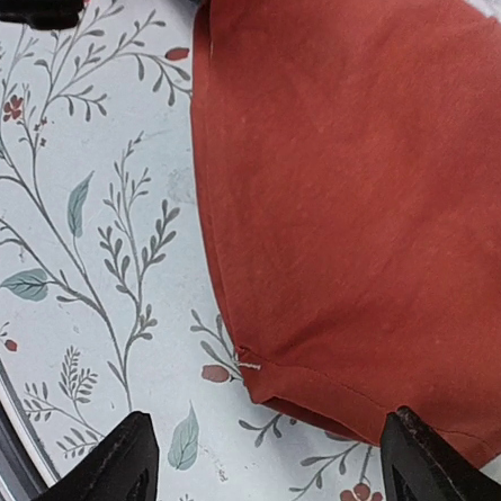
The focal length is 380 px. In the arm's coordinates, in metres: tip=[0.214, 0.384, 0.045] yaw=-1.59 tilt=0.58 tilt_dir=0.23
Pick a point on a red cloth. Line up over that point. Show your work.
Red cloth: pixel (411, 190)
Spot straight below the gripper: (284, 392)
Error right in the image ≈ 0.047 m
Error up in the image ≈ 0.070 m
Image right, in the arm's axes = (cos(yaw), sin(yaw)) = (cos(-1.59), sin(-1.59)) = (-0.019, -1.000)
Image up, in the arm's axes = (-sin(yaw), cos(yaw)) = (1.000, -0.019)
Move = error right · image right + error up · image up = 0.047 · (-0.019, -1.000) + 0.070 · (1.000, -0.019) = (0.069, -0.048) m
Goal = tip + move = (0.214, 0.384) + (0.069, -0.048) = (0.283, 0.336) m
Distance to move = √(0.069² + (-0.048)²) = 0.084 m
Lined up before moving (within 0.02 m)? 0.084 ≥ 0.02, so no
